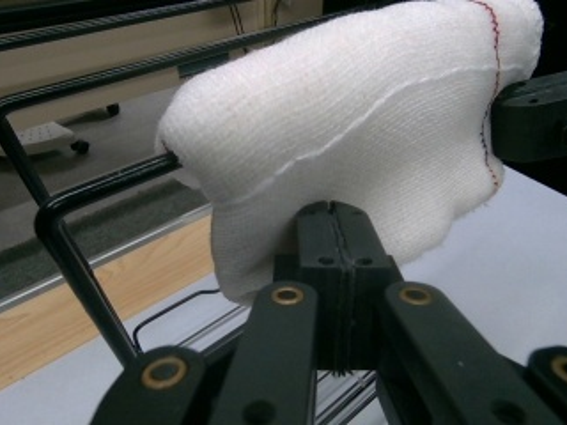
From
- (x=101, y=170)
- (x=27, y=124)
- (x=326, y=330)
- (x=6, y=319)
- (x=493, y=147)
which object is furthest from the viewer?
(x=101, y=170)

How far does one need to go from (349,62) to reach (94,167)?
5.361 ft

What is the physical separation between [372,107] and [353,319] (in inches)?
2.39

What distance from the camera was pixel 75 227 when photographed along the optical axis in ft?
4.271

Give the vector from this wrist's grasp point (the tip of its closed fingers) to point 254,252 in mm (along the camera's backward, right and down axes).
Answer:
(-5, -20, 5)

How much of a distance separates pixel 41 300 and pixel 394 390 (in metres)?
0.417

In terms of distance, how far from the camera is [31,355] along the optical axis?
34.6cm

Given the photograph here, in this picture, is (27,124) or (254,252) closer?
(254,252)

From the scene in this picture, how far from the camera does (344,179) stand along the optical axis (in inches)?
4.12

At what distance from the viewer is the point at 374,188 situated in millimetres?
124

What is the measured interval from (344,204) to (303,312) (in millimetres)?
51

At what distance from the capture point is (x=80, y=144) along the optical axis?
5.165 ft

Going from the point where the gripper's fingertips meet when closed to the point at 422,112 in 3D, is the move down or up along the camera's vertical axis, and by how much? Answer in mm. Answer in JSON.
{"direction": "up", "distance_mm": 39}

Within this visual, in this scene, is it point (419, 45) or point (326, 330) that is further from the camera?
point (419, 45)

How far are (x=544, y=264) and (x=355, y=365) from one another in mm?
420

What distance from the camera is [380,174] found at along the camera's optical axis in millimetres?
122

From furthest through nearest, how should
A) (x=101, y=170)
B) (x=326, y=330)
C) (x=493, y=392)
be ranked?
(x=101, y=170)
(x=326, y=330)
(x=493, y=392)

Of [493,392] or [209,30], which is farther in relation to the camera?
[209,30]

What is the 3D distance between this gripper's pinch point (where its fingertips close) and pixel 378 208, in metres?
0.026

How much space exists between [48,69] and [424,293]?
133.1cm

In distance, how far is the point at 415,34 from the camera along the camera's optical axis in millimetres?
113

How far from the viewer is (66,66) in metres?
1.139

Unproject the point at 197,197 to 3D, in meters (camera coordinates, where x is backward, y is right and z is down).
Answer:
(-1.417, -0.314, -0.055)

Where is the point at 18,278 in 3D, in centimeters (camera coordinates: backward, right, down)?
(-114.6, -78.6, 19.8)

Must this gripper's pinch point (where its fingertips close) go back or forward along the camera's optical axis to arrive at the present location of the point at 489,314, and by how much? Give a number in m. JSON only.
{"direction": "forward", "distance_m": 0.246}

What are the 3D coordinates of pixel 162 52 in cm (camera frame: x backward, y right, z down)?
(-129.1, -40.6, -53.7)

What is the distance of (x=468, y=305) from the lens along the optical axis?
0.366 meters
